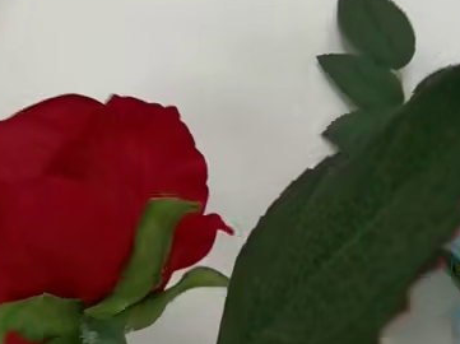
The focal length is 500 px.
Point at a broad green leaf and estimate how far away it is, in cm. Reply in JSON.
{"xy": [381, 29], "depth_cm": 32.5}
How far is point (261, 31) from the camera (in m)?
0.314
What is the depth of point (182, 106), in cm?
28.4
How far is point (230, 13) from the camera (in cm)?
31.3
